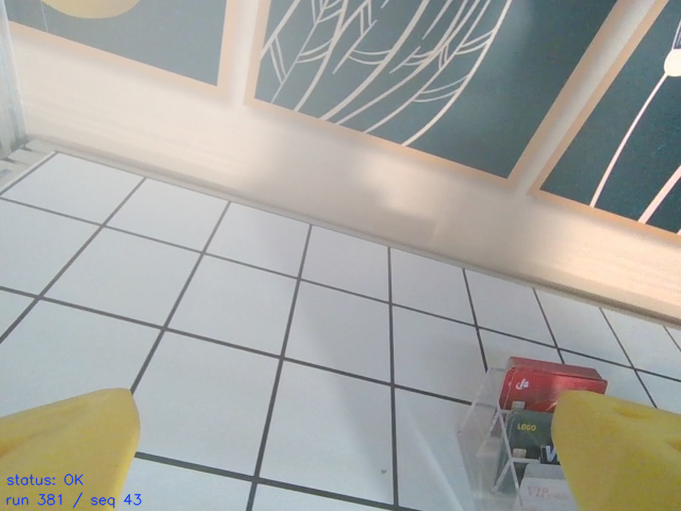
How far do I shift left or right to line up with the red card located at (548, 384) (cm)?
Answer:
right 15.9 cm
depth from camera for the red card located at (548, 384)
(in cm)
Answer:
32.1 cm
